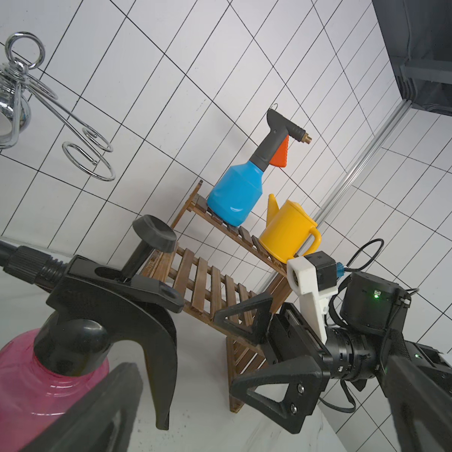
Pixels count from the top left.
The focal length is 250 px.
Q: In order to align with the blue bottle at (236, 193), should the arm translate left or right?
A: Left.
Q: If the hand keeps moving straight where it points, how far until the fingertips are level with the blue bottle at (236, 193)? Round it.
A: 42 cm.
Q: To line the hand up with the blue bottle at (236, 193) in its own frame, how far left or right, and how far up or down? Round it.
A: 3 cm to the left and 9 cm down.
